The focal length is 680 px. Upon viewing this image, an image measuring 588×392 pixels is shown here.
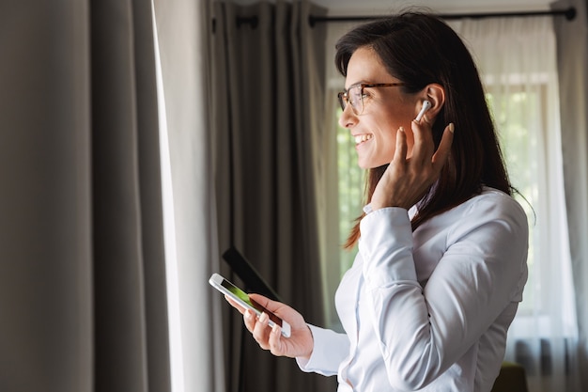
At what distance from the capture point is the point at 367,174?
1510 millimetres

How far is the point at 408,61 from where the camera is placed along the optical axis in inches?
45.5

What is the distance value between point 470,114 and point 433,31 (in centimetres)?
15

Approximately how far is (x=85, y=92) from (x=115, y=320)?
0.88 ft

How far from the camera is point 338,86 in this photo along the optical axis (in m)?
3.84

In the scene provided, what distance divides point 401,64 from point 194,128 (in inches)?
33.8

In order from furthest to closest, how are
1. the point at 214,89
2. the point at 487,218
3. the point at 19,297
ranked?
the point at 214,89 > the point at 487,218 > the point at 19,297

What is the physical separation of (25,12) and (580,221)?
3.62 m

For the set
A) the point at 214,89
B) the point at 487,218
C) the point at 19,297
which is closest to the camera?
the point at 19,297

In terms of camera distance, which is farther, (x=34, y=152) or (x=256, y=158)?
(x=256, y=158)

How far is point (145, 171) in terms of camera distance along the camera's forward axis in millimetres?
963

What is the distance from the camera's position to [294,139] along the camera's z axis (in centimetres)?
371

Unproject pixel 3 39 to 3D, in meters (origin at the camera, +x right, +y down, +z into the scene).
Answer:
(-0.27, -0.15, 0.64)

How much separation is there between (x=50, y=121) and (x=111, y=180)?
0.47 ft

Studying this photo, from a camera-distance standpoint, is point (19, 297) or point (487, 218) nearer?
point (19, 297)

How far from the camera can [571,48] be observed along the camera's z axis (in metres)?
3.79

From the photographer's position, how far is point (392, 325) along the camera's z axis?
94cm

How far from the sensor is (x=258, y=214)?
3.69 meters

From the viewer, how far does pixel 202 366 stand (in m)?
1.87

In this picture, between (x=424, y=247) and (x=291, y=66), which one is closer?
(x=424, y=247)

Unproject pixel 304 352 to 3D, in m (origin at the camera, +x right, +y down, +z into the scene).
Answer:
(0.02, 0.33, 1.44)

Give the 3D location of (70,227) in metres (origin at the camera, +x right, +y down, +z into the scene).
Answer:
(-0.23, 0.03, 0.69)

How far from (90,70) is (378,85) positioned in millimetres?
527
